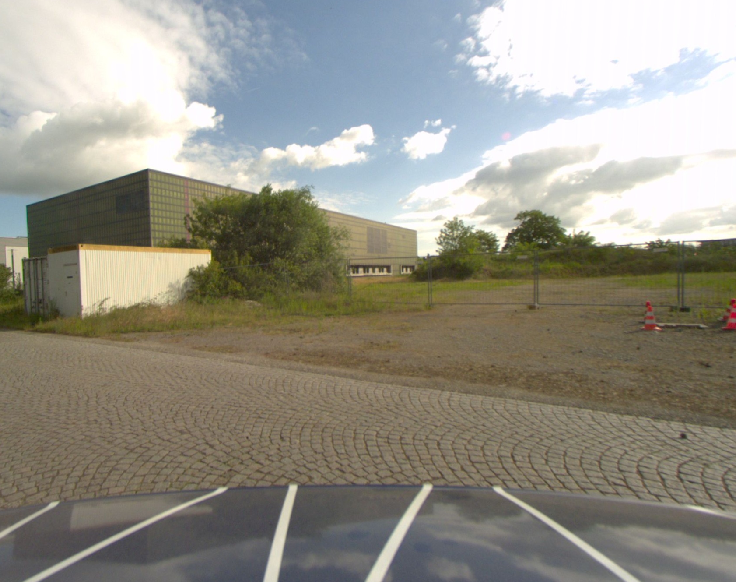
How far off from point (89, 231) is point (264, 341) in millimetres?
34265

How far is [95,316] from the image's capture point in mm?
12431

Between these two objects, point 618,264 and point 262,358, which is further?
point 618,264

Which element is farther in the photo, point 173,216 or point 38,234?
point 38,234

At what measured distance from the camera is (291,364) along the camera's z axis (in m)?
7.49

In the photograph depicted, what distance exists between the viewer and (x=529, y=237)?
283 feet

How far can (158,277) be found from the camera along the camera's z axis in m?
14.8

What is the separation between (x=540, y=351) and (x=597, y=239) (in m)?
74.8

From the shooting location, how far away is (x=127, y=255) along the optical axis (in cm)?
1364

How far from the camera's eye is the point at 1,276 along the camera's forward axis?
2162 cm

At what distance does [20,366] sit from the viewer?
679cm

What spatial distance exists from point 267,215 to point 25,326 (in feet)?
41.2

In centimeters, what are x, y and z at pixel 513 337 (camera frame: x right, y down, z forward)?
(325, 109, 1020)

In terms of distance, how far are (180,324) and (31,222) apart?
4204cm

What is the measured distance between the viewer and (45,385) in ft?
18.3

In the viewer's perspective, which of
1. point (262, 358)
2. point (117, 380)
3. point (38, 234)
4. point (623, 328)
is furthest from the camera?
point (38, 234)

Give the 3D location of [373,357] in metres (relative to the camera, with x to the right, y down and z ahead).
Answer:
(0.02, 1.32, 8.08)

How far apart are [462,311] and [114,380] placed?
41.1ft

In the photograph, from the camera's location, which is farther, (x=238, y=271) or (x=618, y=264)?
(x=618, y=264)

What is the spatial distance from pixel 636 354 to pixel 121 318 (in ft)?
42.8

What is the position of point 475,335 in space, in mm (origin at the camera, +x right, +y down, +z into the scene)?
(2481, 1084, 10473)

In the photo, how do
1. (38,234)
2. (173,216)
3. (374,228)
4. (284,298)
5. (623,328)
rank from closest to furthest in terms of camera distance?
1. (623,328)
2. (284,298)
3. (173,216)
4. (38,234)
5. (374,228)

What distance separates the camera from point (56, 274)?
12730mm
